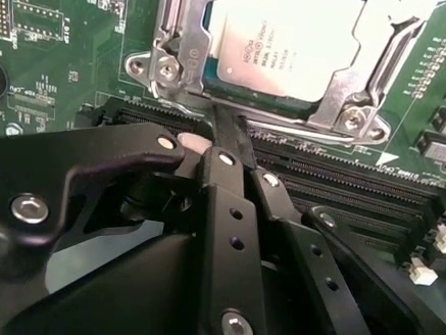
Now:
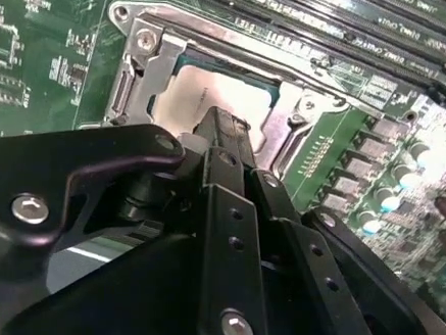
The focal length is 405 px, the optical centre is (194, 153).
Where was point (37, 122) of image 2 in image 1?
[81, 60]
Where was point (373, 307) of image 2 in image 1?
on the gripper
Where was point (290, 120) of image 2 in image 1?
[391, 18]
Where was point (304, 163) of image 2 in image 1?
[412, 80]
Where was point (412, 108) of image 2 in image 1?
out of view
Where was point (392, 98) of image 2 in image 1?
out of view
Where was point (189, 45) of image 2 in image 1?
out of view
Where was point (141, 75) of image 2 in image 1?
out of view
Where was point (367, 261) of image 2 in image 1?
on the gripper
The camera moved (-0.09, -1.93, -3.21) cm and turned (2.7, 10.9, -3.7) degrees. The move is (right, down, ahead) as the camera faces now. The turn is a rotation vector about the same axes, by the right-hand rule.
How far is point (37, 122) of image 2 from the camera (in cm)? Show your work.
In image 1: (81, 60)
Lens distortion: small
With the camera's turn undone = (81, 60) rotated by (-2.7, -10.9, 3.7) degrees = (0, 64)
Disparity in y = 64 − 122 = -58 px
Pixels from centre = 64 − 153 = -89 px
Depth = (focal length × move down − pixels from centre × move ahead) ÷ disparity = (405 × (-1.93) − (-89) × (-3.21)) ÷ (-58) = (-781.65 − 285.69) ÷ (-58) = -1067.34 ÷ (-58) = 18.4 cm
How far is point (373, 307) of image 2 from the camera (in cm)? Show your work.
In image 1: it moves with the camera, so can't triangulate
Depth by eye ≈ 9.7 cm
